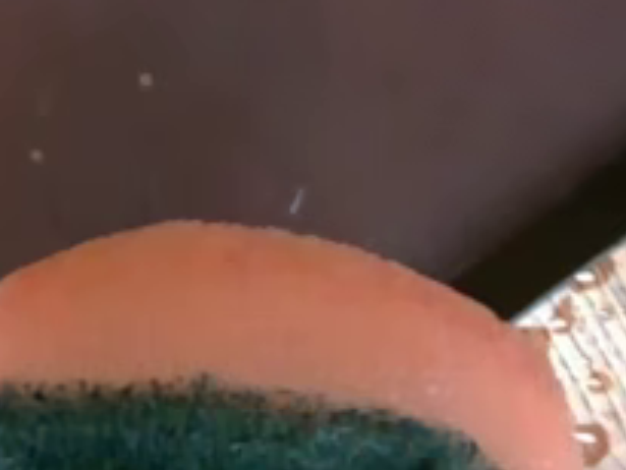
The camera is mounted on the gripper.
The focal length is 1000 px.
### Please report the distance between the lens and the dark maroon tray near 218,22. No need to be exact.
Approximately 24 centimeters.

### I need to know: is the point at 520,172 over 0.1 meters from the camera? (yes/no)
yes

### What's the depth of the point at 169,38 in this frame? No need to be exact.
The point at 169,38 sits about 24 centimeters away.

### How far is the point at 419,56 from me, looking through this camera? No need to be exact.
25 centimeters or so.

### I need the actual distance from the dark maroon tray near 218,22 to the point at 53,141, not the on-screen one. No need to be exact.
5 centimeters

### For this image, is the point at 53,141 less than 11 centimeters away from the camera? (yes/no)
no

